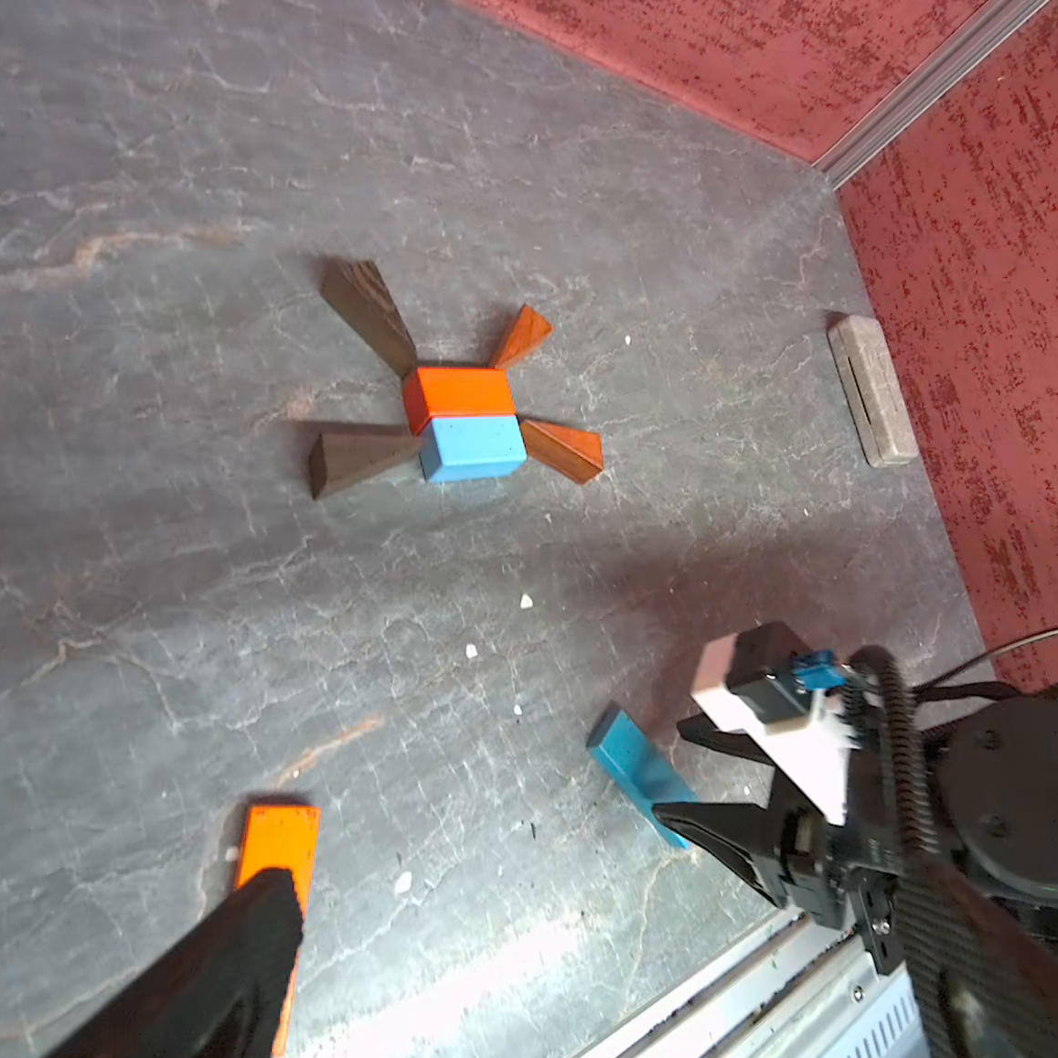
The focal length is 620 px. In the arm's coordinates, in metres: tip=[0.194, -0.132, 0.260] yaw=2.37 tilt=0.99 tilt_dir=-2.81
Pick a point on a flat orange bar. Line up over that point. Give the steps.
Flat orange bar: at (280, 847)
Going straight down, the gripper lands at: (301, 834)
Offset right in the image ≈ -0.008 m
Offset up in the image ≈ -0.005 m
Image right, in the arm's axes = (cos(yaw), sin(yaw)) = (cos(2.37), sin(2.37)) = (-0.717, 0.697)
Image up, in the arm's axes = (-sin(yaw), cos(yaw)) = (-0.697, -0.717)
Move = offset right × image right + offset up × image up = -0.008 × (-0.717, 0.697) + (-0.005) × (-0.697, -0.717) = (0.009, -0.002) m
Target = tip + move = (0.194, -0.132) + (0.009, -0.002) = (0.203, -0.134) m
Distance to move = √(0.009² + (-0.002)²) = 0.009 m
Lined up already (within 0.02 m)? 0.009 < 0.02, so yes
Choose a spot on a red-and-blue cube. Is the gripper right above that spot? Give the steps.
Red-and-blue cube: at (465, 422)
Going straight down, the gripper lands at: (301, 834)
Offset right in the image ≈ 0.054 m
Offset up in the image ≈ 0.211 m
Image right, in the arm's axes = (cos(yaw), sin(yaw)) = (cos(2.37), sin(2.37)) = (-0.717, 0.697)
Image up, in the arm's axes = (-sin(yaw), cos(yaw)) = (-0.697, -0.717)
Move = offset right × image right + offset up × image up = 0.054 × (-0.717, 0.697) + 0.211 × (-0.697, -0.717) = (-0.186, -0.114) m
Target = tip + move = (0.194, -0.132) + (-0.186, -0.114) = (0.008, -0.246) m
Distance to move = √((-0.186)² + (-0.114)²) = 0.218 m
Lined up (within 0.02 m)? 0.218 ≥ 0.02, so no
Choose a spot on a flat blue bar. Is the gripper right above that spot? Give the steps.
Flat blue bar: at (635, 770)
Going straight down, the gripper lands at: (301, 834)
Offset right in the image ≈ 0.191 m
Offset up in the image ≈ 0.031 m
Image right, in the arm's axes = (cos(yaw), sin(yaw)) = (cos(2.37), sin(2.37)) = (-0.717, 0.697)
Image up, in the arm's axes = (-sin(yaw), cos(yaw)) = (-0.697, -0.717)
Move = offset right × image right + offset up × image up = 0.191 × (-0.717, 0.697) + 0.031 × (-0.697, -0.717) = (-0.159, 0.111) m
Target = tip + move = (0.194, -0.132) + (-0.159, 0.111) = (0.035, -0.021) m
Distance to move = √((-0.159)² + 0.111²) = 0.194 m
Lined up (within 0.02 m)? 0.194 ≥ 0.02, so no
